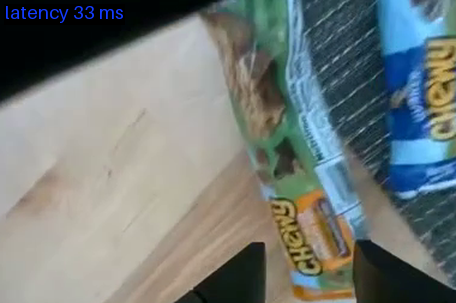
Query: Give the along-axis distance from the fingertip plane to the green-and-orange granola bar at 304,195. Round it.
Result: around 4 cm
